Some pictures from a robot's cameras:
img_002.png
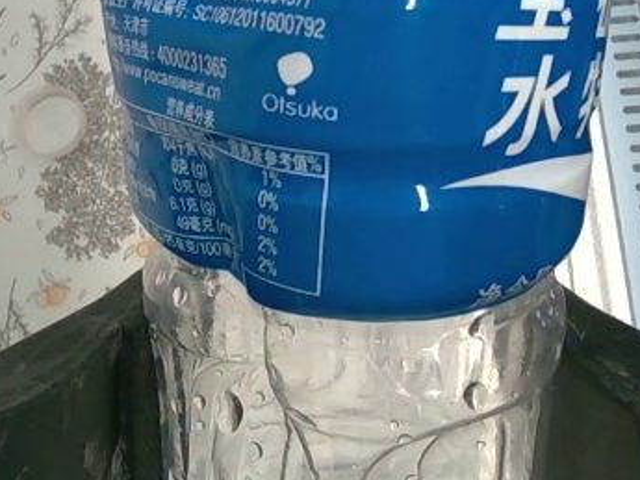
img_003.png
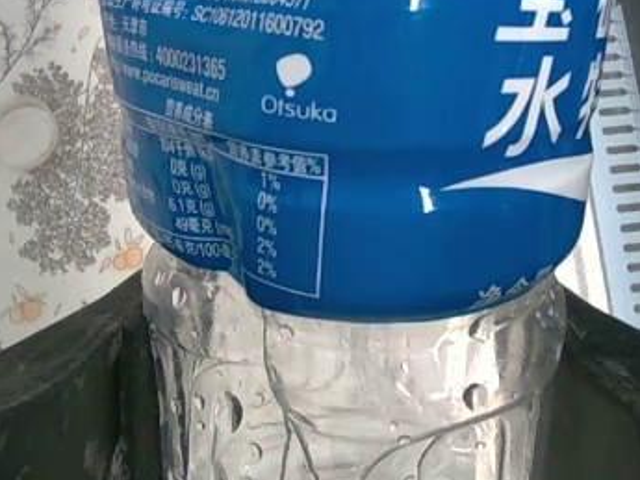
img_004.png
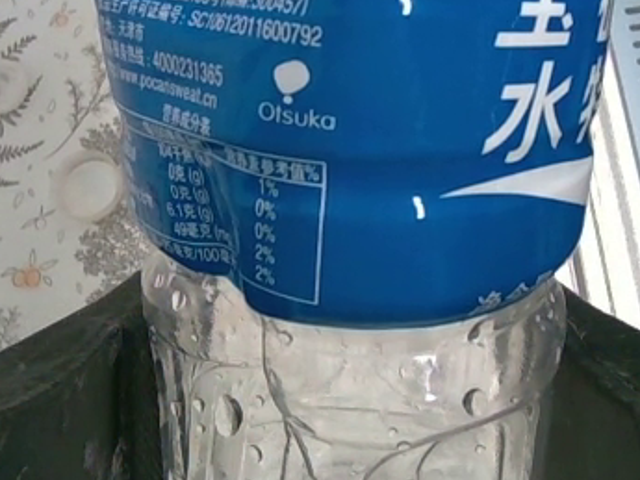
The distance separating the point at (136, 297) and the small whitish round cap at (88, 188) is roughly 0.339 metres.
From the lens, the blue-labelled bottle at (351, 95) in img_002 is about 0.065 metres away.
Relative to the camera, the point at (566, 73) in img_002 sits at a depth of 0.070 metres.
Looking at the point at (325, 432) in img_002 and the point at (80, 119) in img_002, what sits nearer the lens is the point at (325, 432) in img_002.
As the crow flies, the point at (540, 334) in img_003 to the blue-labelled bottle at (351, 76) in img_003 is 0.038 metres.
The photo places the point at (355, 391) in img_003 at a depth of 0.078 metres.
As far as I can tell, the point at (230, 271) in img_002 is 0.081 metres from the camera.
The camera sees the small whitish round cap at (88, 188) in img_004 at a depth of 0.427 metres.
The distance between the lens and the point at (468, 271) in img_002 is 0.072 metres.
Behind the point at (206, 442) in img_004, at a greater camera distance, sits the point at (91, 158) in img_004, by 0.338 metres.
